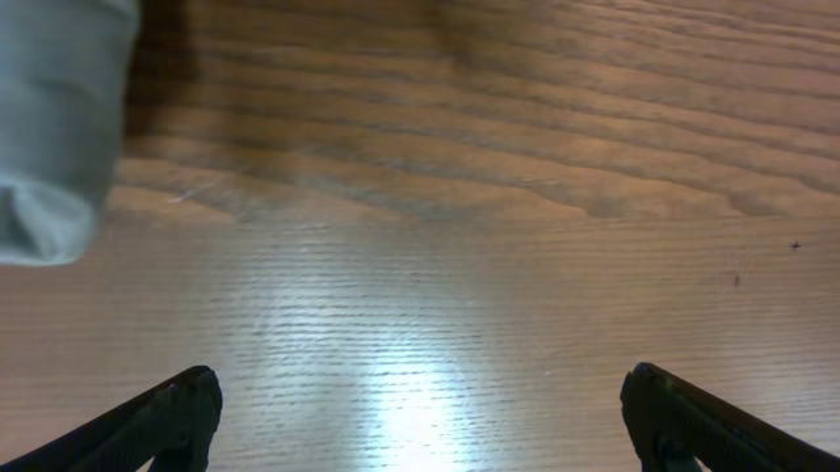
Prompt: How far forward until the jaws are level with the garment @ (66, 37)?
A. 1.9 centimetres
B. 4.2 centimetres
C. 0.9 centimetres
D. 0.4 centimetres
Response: B

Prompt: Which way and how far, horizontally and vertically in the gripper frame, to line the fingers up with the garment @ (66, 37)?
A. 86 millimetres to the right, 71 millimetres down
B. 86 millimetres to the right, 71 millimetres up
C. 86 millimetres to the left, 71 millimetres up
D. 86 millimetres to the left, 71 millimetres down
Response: C

